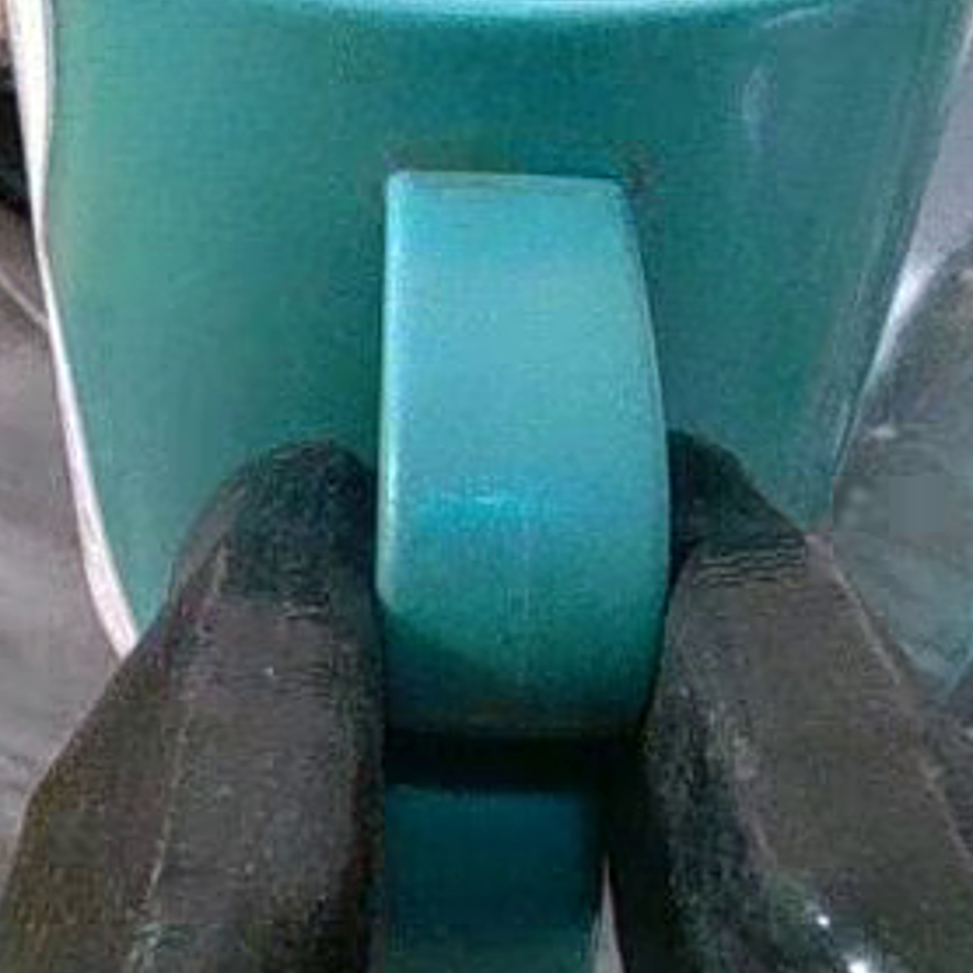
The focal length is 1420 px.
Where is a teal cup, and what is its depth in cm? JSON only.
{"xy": [505, 85], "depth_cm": 8.6}
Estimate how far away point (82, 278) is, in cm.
11.6
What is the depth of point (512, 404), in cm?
7.6
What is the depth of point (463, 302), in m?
0.081
